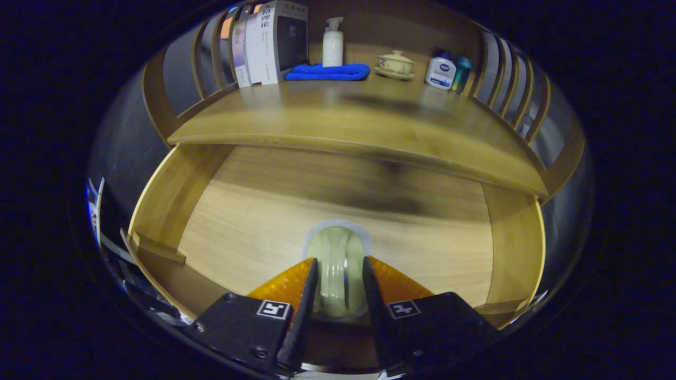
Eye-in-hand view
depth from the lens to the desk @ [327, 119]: 129 millimetres
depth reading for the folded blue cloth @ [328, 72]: 218 millimetres
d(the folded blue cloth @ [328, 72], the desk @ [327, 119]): 188 millimetres
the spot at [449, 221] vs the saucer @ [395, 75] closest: the spot at [449, 221]
